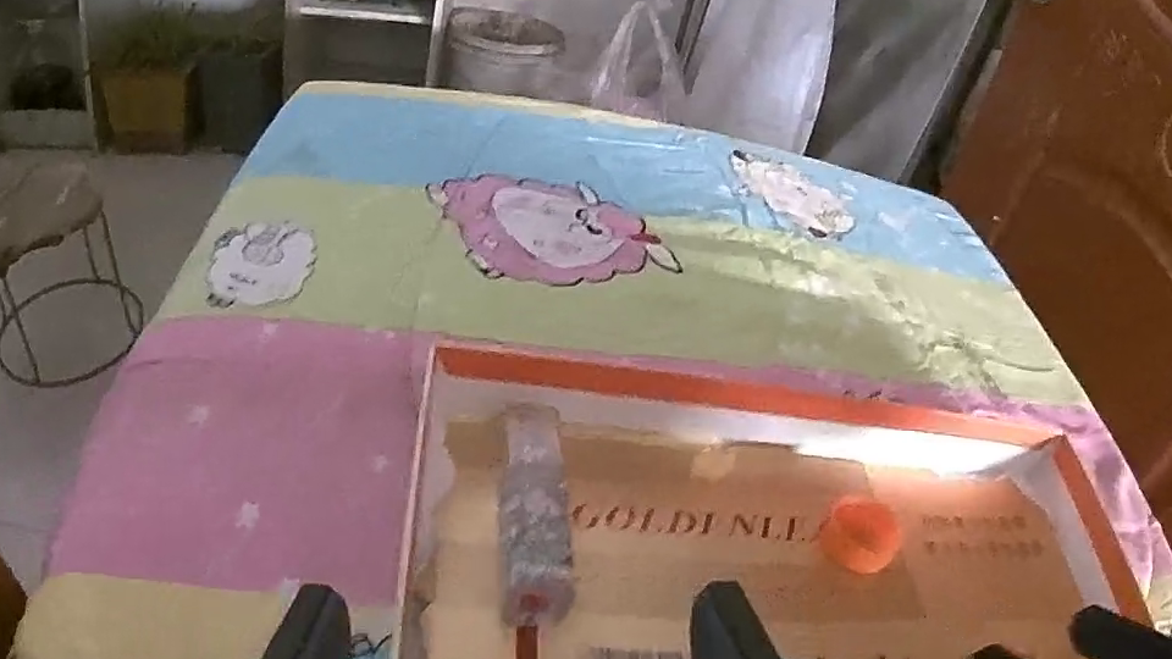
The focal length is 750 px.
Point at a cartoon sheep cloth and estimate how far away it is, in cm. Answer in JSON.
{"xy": [536, 232], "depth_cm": 38.4}
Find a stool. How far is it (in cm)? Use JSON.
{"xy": [55, 204], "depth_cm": 94.5}
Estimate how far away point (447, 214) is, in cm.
38.5
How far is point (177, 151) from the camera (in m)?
1.579
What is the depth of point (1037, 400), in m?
0.372
